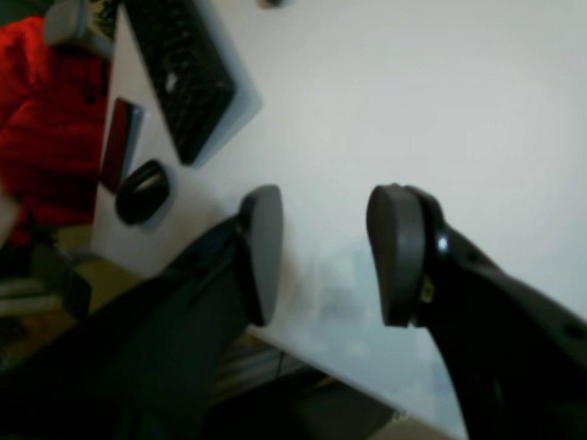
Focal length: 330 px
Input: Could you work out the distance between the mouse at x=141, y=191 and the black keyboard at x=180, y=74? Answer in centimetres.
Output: 15.3 cm
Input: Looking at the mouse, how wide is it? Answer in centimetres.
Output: 5.7 cm
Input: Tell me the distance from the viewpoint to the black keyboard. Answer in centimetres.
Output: 37.9 cm
